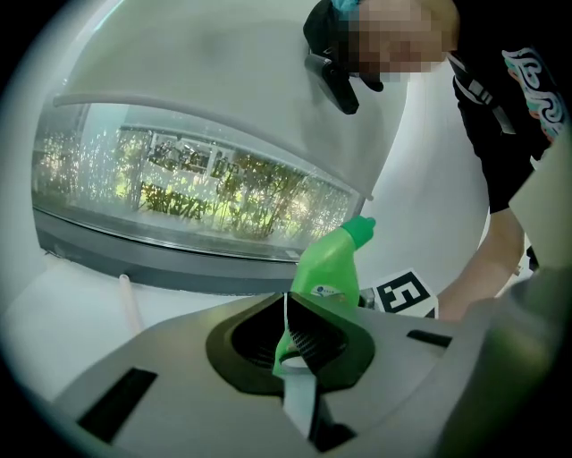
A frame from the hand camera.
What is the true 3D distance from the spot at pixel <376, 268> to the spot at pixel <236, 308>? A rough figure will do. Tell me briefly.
About 471 mm.

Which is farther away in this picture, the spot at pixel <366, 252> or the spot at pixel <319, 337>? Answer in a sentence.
The spot at pixel <366, 252> is more distant.

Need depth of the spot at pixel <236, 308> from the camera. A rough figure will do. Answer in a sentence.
It's 75 mm away.

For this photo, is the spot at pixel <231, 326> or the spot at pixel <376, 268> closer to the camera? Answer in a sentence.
I'd say the spot at pixel <231, 326>.

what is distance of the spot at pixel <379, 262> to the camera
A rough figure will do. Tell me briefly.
389 mm or so.

